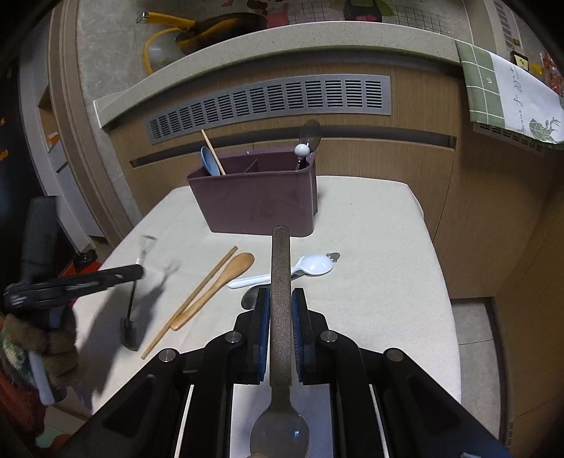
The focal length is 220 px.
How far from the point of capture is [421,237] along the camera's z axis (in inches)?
10.75

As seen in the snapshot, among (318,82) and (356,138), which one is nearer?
(318,82)

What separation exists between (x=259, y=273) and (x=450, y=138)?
45.2 centimetres

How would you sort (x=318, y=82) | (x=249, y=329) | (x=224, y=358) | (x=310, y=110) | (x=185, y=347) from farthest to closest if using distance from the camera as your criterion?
(x=310, y=110) → (x=318, y=82) → (x=185, y=347) → (x=249, y=329) → (x=224, y=358)

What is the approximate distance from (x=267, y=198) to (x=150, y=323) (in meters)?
0.229

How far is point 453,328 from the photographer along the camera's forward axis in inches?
6.41

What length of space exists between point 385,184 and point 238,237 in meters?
0.309

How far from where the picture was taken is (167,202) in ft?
1.637

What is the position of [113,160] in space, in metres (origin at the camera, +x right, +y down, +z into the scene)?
(-0.559, -0.265, 0.534)

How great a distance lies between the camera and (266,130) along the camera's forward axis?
41.7 cm

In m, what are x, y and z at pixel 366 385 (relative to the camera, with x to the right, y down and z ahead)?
(0.025, 0.043, 0.049)

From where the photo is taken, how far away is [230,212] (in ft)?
1.045

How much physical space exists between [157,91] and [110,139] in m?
0.307

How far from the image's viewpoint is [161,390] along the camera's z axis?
0.152ft

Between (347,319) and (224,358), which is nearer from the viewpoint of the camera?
(224,358)

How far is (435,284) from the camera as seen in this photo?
0.210m

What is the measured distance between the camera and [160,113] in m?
0.426
